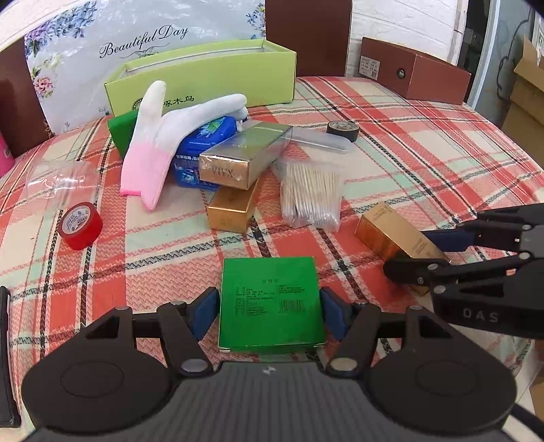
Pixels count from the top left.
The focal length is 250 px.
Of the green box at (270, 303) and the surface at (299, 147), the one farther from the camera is the surface at (299, 147).
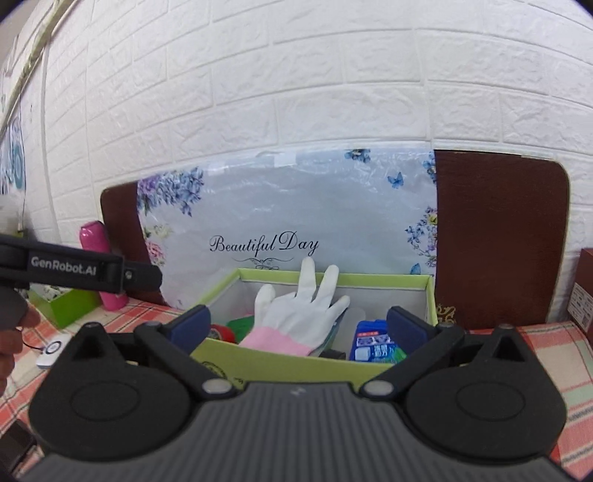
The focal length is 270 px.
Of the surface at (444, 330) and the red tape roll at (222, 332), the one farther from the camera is the red tape roll at (222, 332).
